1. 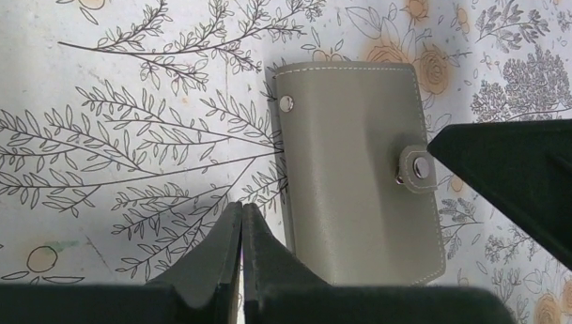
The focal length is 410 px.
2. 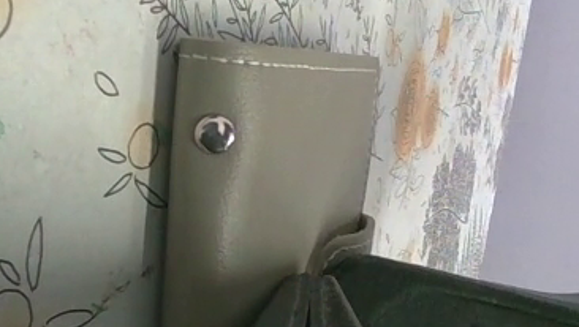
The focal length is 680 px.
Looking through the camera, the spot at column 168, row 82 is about 119 mm away.
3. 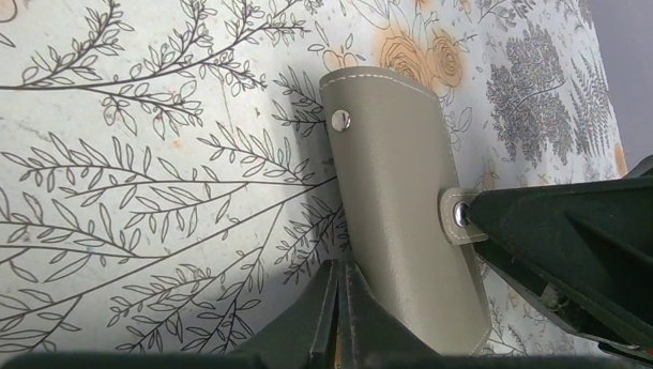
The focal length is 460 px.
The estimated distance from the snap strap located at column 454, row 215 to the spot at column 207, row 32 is 105 mm.
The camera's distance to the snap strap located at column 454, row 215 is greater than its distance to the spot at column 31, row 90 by 69 mm.
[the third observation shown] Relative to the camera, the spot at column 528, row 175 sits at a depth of 283 mm.
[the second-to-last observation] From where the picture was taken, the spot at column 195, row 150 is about 119 mm away.
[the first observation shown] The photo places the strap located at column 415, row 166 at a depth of 179 mm.
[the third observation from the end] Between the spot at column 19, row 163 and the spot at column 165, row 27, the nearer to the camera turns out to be the spot at column 19, row 163.
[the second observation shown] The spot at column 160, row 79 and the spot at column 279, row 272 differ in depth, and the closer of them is the spot at column 160, row 79.
